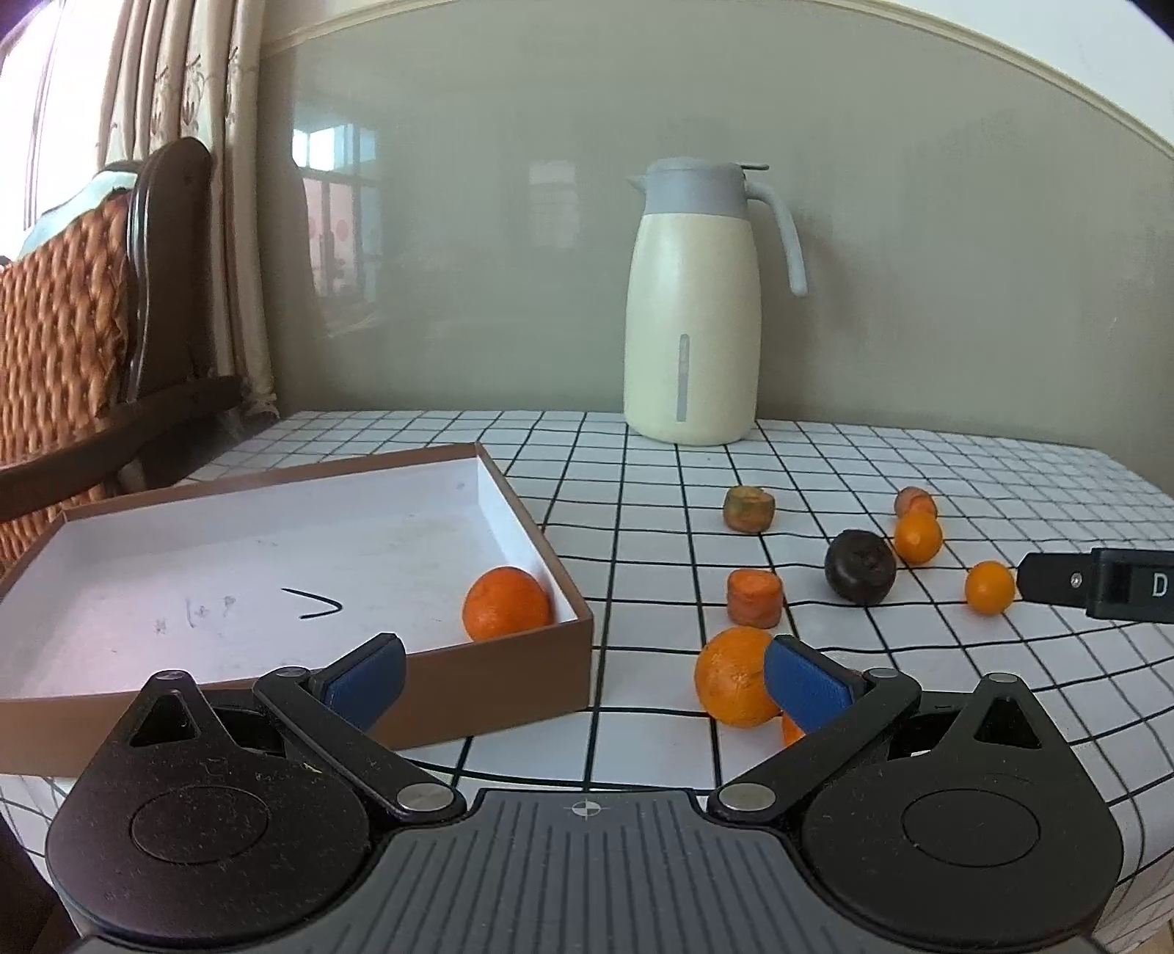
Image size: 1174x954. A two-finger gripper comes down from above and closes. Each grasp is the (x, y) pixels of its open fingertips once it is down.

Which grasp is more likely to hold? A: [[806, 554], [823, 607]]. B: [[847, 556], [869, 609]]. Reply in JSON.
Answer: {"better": "B", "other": "slips"}

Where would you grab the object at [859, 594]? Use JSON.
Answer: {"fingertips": [[800, 578], [911, 583]]}

